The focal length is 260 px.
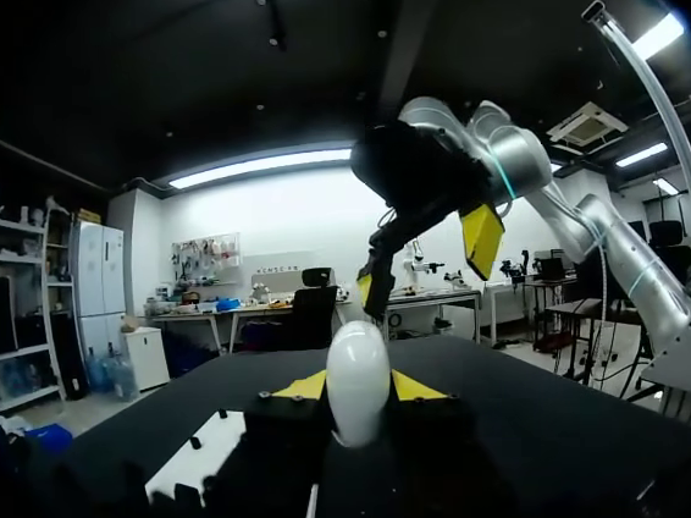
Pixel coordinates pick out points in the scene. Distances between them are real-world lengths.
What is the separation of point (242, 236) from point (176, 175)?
1.397 meters

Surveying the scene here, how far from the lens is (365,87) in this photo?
2633 millimetres

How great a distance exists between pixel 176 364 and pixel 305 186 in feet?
8.983

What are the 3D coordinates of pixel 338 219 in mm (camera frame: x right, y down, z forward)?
(-87, -500, 3222)

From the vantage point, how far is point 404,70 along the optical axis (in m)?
2.042

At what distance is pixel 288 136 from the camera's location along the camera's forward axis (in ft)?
9.585

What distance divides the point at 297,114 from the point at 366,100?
0.911 m

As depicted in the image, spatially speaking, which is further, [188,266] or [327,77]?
[188,266]

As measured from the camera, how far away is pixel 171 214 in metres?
3.366

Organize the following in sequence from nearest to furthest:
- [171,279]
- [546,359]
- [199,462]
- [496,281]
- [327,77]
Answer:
1. [199,462]
2. [546,359]
3. [327,77]
4. [496,281]
5. [171,279]

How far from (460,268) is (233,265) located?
9.533ft

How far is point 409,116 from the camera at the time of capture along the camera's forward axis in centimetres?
29.9

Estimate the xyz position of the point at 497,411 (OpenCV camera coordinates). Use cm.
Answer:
(18.3, 18.3, 23.2)

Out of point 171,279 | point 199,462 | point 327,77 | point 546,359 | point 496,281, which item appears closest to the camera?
point 199,462

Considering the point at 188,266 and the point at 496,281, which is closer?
the point at 496,281

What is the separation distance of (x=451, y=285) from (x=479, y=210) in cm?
259.5

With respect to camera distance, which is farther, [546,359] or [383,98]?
[383,98]

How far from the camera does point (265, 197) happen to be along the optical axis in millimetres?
3314

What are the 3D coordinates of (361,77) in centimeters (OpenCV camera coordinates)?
(15.0, -213.7, 247.5)

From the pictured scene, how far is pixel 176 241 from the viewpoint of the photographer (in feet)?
10.763

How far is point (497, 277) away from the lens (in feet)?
9.427

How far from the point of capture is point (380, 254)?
0.770ft

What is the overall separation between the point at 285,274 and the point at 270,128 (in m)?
1.894
